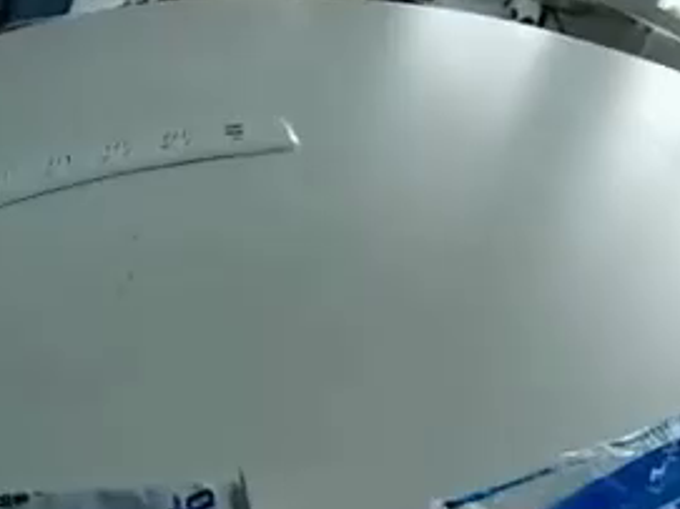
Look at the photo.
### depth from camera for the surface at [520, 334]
23.5 cm, roughly.

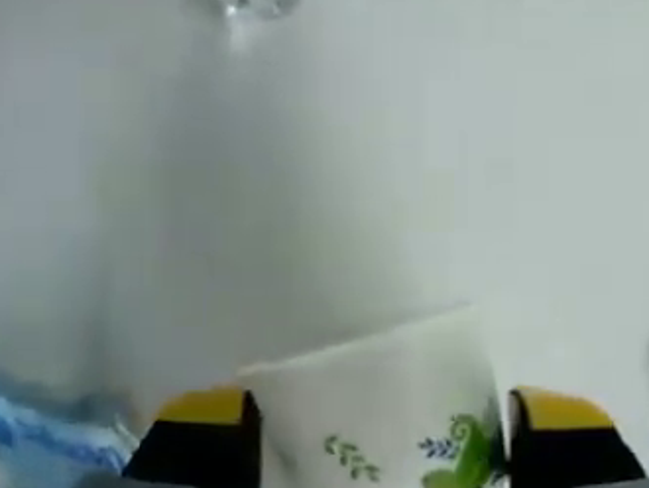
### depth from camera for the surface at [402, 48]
20.6 cm, roughly.

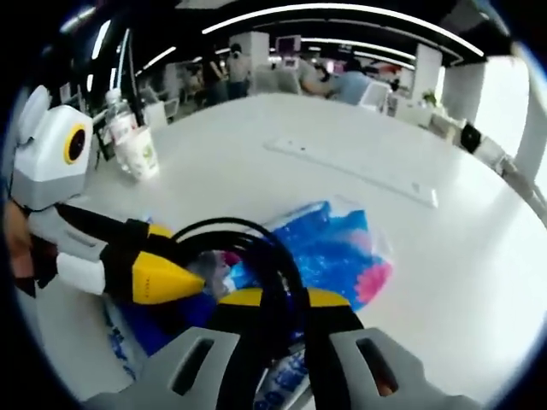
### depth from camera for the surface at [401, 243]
15.6 cm, roughly.

